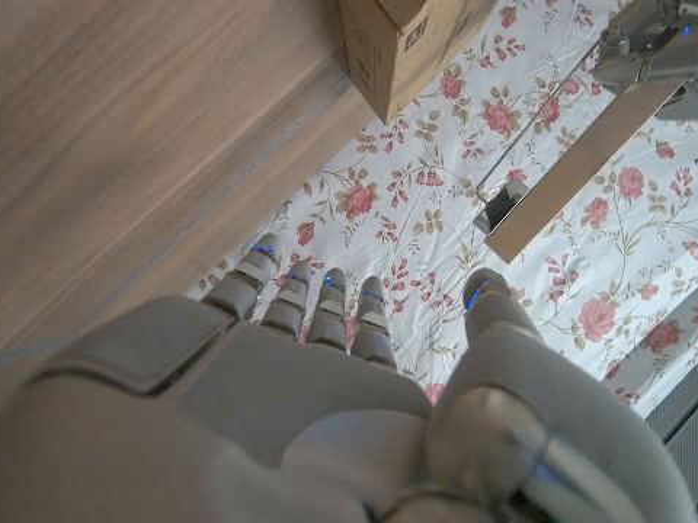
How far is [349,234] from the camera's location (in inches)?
25.84

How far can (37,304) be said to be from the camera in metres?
0.25

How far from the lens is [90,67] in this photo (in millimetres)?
144

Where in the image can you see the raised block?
(588, 160)

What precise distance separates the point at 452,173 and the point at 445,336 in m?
0.31

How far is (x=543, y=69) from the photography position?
69.6 centimetres

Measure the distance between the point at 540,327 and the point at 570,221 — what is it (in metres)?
0.22

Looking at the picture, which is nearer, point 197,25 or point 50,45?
point 50,45

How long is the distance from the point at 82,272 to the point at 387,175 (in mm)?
527

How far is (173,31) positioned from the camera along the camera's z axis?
162 mm

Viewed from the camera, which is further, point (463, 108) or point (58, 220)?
point (463, 108)

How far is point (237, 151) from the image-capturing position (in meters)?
0.32

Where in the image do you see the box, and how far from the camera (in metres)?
(404, 42), 0.214 metres

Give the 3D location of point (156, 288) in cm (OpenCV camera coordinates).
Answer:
(-26.8, 3.5, 44.4)

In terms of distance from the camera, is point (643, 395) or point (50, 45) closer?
point (50, 45)

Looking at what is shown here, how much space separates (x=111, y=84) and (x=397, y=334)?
596 millimetres

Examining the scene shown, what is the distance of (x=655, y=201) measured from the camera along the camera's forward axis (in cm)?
70.7

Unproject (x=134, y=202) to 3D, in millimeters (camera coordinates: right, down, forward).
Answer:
(-166, -42, 249)

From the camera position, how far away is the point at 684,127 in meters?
0.71
